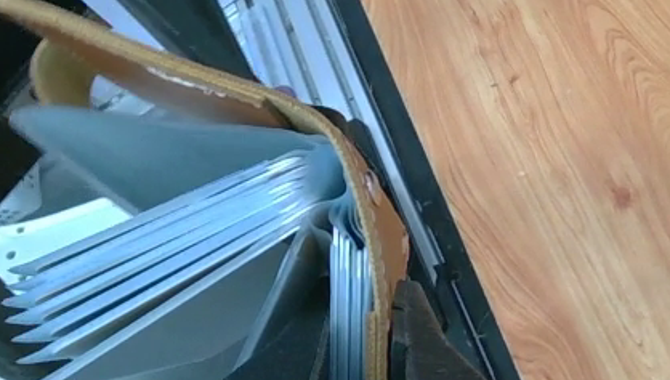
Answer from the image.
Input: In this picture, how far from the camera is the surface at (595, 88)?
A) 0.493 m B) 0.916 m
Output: A
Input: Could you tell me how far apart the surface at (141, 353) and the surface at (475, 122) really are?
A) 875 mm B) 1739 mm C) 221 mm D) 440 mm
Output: D
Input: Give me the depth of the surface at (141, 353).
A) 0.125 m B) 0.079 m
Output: A
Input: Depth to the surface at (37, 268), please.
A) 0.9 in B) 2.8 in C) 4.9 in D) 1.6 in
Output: C
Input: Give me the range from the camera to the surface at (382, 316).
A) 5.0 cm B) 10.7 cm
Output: B
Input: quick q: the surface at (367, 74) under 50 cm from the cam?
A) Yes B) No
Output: B
